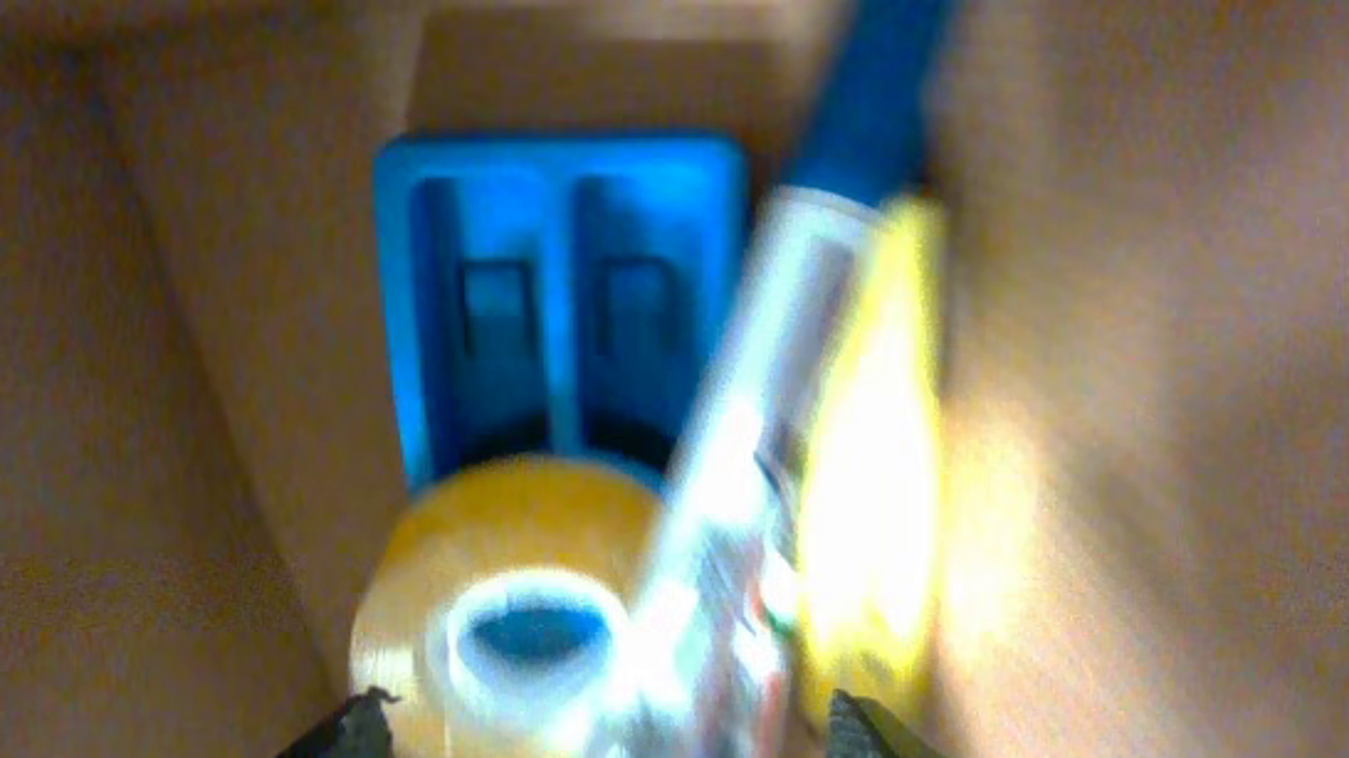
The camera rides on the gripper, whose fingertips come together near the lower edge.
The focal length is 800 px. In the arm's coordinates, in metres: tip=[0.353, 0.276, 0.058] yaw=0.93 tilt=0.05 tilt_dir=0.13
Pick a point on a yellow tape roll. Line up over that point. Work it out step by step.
Yellow tape roll: pixel (520, 539)
Where the gripper would land: (609, 598)
Error right in the picture ≈ -0.013 m
Error up in the picture ≈ 0.008 m
Picture right, in the arm's axes = (cos(yaw), sin(yaw)) = (cos(0.93), sin(0.93)) = (0.598, 0.802)
Picture up, in the arm's axes = (-sin(yaw), cos(yaw)) = (-0.802, 0.598)
Move = error right × picture right + error up × picture up = -0.013 × (0.598, 0.802) + 0.008 × (-0.802, 0.598) = (-0.014, -0.006) m
New position = tip + move = (0.353, 0.276) + (-0.014, -0.006) = (0.339, 0.270) m
Distance to move = √((-0.014)² + (-0.006)²) = 0.015 m
Lined up before the move (within 0.02 m)? 0.015 < 0.02, so yes
